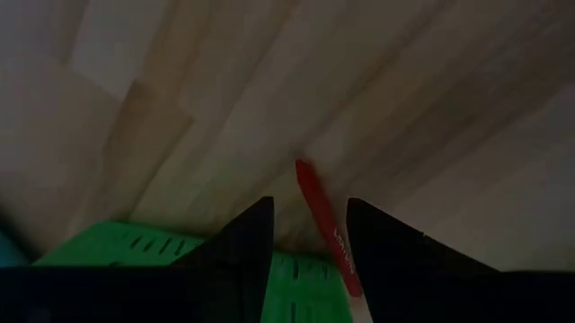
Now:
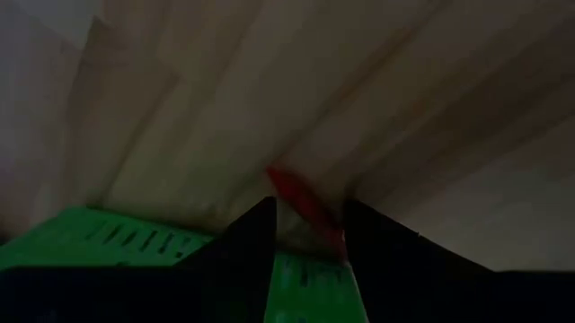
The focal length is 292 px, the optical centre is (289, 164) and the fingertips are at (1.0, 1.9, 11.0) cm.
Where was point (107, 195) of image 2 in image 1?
[133, 210]
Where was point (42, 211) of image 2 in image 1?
[75, 226]
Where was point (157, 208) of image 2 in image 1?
[173, 220]
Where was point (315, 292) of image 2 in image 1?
[305, 283]
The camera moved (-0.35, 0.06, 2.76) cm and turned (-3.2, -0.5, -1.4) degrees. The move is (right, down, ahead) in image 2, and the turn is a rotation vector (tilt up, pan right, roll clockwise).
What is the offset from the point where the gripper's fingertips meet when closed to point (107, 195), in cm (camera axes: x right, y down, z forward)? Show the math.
Same point in image 1: (133, 210)
Lens distortion: small
Without the rotation = (133, 210) rotated by (3.2, 0.5, 1.4) degrees = (136, 190)
Disparity in x = 136 - 107 = 29 px
Pixels from centre = 136 - 289 = -153 px
Depth = (focal length · move right - pixels from centre · move ahead) / disparity = (292 · (-0.35) - (-153) · 2.76) / 29 = (-102.2 - (-422.28)) / 29 = 320.08 / 29 = 11.0 cm
Right of the camera = (x - centre x) · depth / focal length = (107 - 289) · 11.0 / 292 = -6.9 cm
Down from the camera = (y - centre y) · depth / focal length = (195 - 164) · 11.0 / 292 = 1.2 cm
Offset = (right, down, depth) - fingertips = (-6.9, 1.2, 11.0) - (1.0, 1.9, 11.0) = (-7.9, -0.7, 0.0) cm
Is that point where the fingertips would close? no
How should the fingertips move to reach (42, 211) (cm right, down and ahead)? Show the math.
Same point in image 1: (75, 226)
Lens distortion: small
Without the rotation = (75, 226) rotated by (3.2, 0.5, 1.4) degrees = (80, 204)
Disparity in x = 80 - 42 = 38 px
Pixels from centre = 80 - 289 = -209 px
Depth = (focal length · move right - pixels from centre · move ahead) / disparity = (292 · (-0.35) - (-209) · 2.76) / 38 = (-102.2 - (-576.84)) / 38 = 474.64 / 38 = 12.5 cm
Right of the camera ≈ -10.7 cm
Down from the camera ≈ 2.1 cm
Offset = (right, down, depth) - fingertips = (-10.7, 2.1, 12.5) - (1.0, 1.9, 11.0) = (-11.7, 0.2, 1.5) cm
Is that point where the fingertips would close? no
